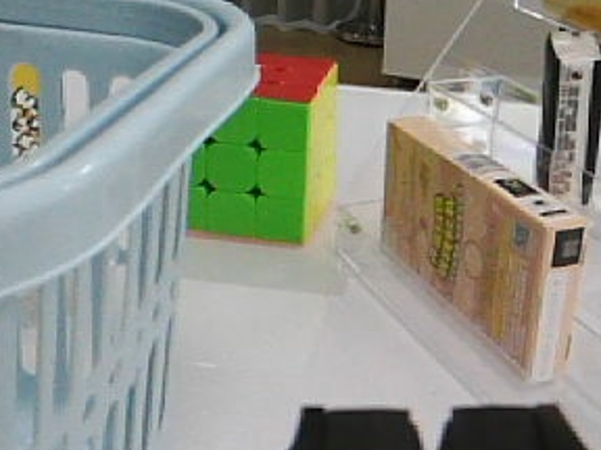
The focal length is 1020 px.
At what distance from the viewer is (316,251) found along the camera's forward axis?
2.010 ft

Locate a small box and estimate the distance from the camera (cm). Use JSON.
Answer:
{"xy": [483, 242], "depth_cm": 49.4}

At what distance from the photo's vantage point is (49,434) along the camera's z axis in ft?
0.91

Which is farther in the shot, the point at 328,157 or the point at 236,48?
the point at 328,157

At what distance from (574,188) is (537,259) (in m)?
0.06

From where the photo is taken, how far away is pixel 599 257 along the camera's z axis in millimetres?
614

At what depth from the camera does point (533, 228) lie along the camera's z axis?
0.45m

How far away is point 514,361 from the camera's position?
0.48 meters

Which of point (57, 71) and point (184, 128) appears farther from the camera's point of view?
point (57, 71)

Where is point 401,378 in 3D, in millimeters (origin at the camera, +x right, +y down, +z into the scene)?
(49, 74, 492)

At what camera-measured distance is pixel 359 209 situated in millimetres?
655

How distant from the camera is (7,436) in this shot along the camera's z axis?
25.3 centimetres

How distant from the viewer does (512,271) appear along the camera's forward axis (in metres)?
0.47

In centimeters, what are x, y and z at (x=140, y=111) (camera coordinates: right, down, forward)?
(-3.9, -2.8, 25.8)

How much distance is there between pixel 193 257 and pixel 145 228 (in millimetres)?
285

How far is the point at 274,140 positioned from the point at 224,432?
198 millimetres

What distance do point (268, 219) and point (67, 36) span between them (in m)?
0.25

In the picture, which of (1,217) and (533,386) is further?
(533,386)
